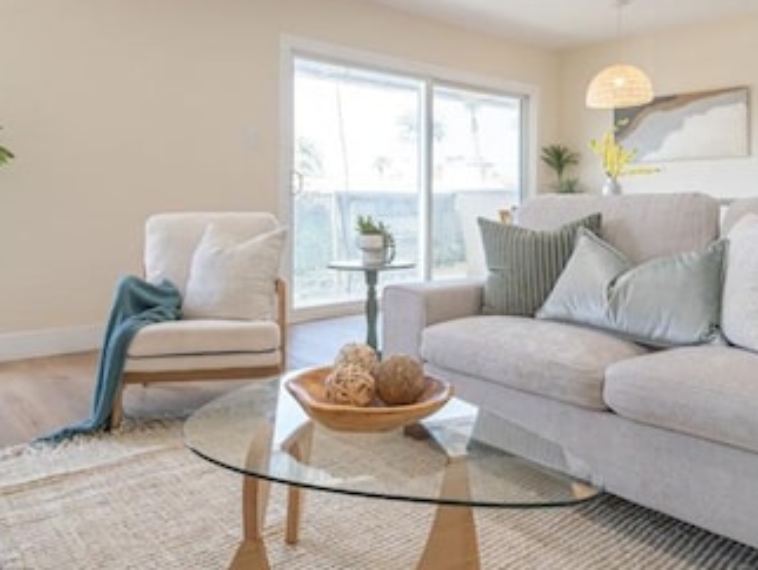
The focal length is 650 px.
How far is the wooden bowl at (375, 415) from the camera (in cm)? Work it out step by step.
Endpoints: (284, 383), (451, 399)
Actual size ≈ 36.3 cm
Size in the image = √((451 - 284)² + (399 - 383)²) = 168 px
Depth = focal length × actual size / size in the image = 650 × 36.3 / 168 = 140.4 cm
